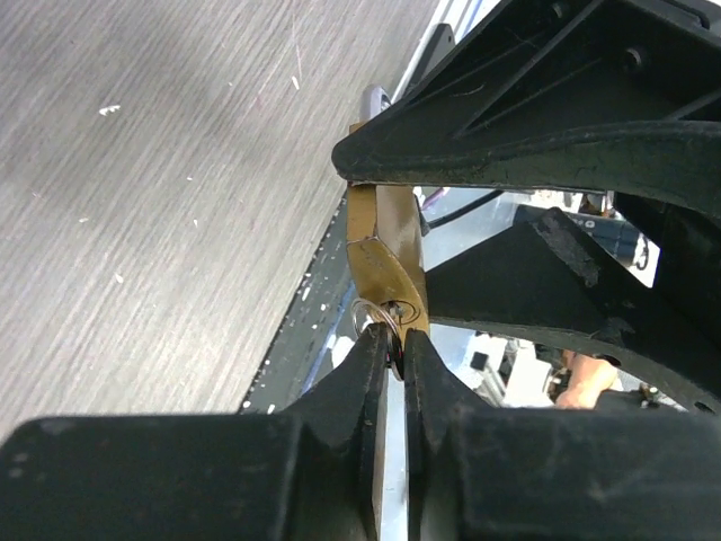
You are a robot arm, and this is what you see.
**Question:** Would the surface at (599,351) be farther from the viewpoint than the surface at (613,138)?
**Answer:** yes

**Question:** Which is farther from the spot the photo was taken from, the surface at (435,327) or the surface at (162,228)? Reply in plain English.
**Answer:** The surface at (435,327) is further.

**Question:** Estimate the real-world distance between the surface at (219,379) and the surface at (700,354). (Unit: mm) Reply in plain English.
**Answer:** Best guess: 261 millimeters.

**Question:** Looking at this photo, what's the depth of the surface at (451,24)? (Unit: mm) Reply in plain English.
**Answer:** Close to 477 millimeters.

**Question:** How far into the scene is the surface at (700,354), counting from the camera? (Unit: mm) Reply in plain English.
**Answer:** 143 millimeters or so.

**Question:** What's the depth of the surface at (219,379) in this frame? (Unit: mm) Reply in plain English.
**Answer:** About 313 millimeters from the camera.

